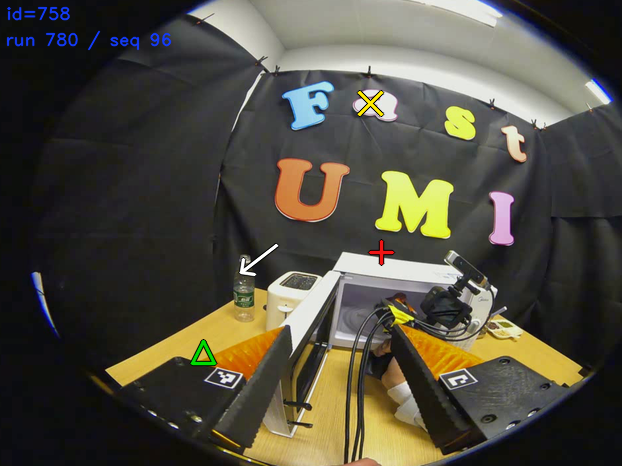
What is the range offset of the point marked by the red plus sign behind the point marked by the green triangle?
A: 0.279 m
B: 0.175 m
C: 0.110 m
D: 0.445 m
D
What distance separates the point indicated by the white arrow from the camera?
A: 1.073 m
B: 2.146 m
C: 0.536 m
C
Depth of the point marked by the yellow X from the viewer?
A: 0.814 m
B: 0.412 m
A
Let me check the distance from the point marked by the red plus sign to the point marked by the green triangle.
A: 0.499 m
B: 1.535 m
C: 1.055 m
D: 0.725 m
D
